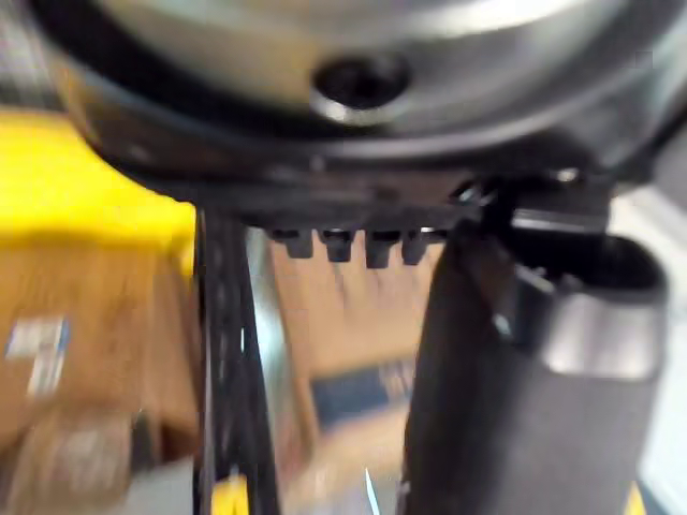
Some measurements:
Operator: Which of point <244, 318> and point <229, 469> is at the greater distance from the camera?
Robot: Point <244, 318>.
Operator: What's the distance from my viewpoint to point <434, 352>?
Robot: 6.3 centimeters.
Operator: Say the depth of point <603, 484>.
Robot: 4.7 centimeters.
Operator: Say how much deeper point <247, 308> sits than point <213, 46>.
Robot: 31.3 centimeters.
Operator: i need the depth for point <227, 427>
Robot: 28.8 centimeters.
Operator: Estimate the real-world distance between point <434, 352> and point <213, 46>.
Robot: 5.9 centimeters.
